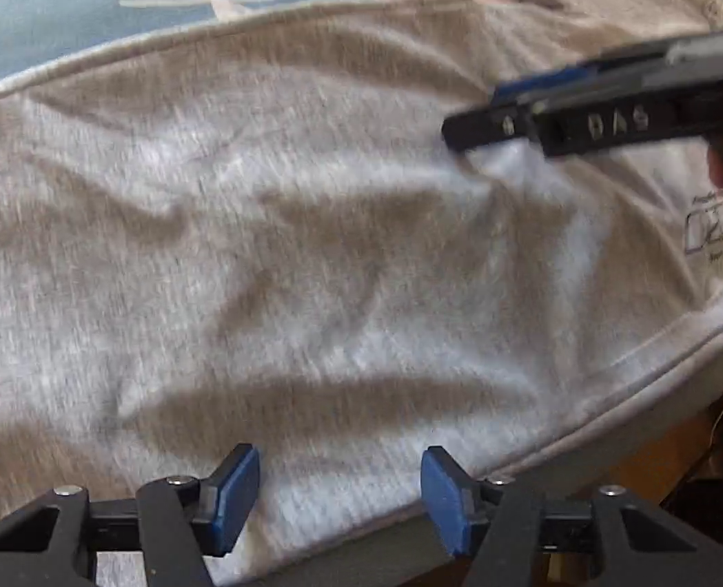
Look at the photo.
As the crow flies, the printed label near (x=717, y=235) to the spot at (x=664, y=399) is 15.6 cm.
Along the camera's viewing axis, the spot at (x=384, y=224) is 21.1 cm out.
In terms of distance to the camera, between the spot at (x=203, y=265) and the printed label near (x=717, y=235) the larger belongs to the printed label near (x=717, y=235).
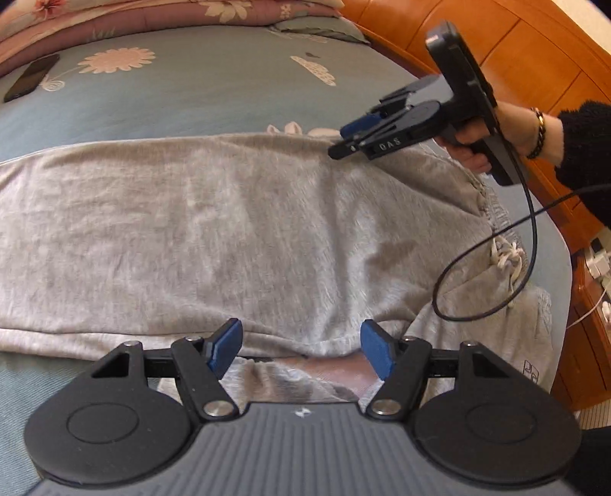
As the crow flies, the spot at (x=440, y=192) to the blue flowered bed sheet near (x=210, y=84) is 36.9 cm.
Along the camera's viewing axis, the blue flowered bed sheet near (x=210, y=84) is 35.1 cm out.
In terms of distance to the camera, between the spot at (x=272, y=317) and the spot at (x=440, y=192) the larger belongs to the spot at (x=440, y=192).
